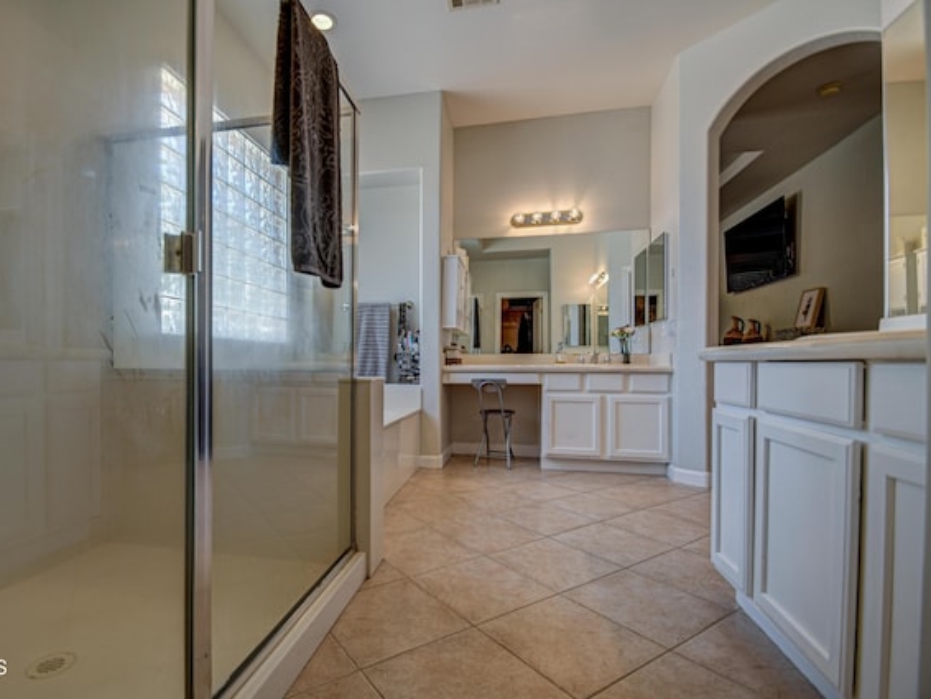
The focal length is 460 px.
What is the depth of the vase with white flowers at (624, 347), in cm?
402.0
